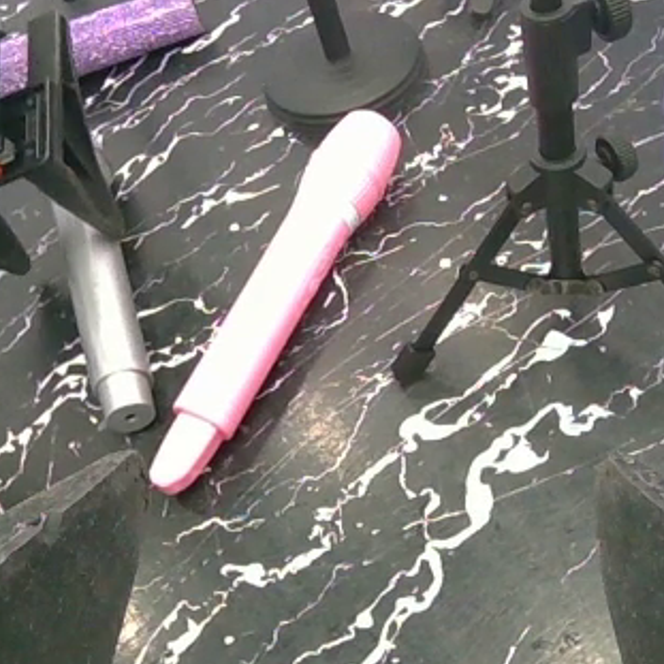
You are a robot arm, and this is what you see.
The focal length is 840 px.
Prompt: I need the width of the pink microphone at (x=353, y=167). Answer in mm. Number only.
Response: 33

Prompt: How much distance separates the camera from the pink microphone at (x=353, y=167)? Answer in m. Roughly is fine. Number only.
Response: 0.45

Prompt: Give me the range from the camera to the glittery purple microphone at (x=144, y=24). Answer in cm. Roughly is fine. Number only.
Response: 61

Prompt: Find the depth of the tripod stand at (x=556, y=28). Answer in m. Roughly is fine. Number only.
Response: 0.28

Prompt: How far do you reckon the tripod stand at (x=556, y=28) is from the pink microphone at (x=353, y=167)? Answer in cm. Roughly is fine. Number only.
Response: 19

